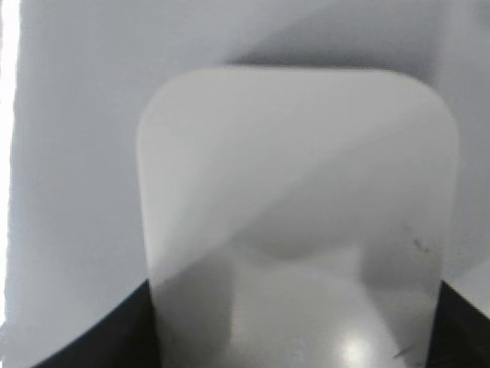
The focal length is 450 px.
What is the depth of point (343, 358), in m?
0.10
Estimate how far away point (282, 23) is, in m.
0.09
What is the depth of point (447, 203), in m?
0.09
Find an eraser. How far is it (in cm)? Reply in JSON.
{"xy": [295, 230], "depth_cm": 9.0}
